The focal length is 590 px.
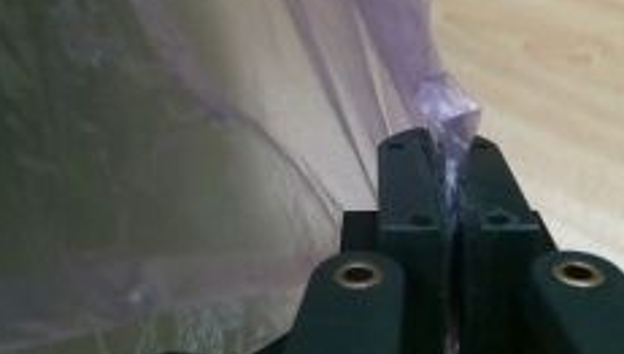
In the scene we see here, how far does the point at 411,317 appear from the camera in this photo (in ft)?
0.252

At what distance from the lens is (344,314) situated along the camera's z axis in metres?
0.064

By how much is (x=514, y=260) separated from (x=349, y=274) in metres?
0.022

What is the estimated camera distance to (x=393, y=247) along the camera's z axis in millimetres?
77

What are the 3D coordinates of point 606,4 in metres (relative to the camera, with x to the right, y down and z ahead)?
(0.127, -0.074, 0.235)

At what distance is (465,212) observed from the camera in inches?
3.19

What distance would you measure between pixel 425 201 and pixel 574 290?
2.5 cm

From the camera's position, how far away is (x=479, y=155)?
0.097 metres

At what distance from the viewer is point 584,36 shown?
0.228 meters

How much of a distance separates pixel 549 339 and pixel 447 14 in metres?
0.209

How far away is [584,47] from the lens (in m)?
0.225

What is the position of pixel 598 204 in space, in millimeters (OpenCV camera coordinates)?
(97, 9, 189)

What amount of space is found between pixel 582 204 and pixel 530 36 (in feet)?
0.264

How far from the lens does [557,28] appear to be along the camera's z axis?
23.3 centimetres

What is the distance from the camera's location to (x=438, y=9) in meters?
0.252

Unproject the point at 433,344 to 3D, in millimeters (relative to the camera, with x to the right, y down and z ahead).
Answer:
(16, 22, 78)
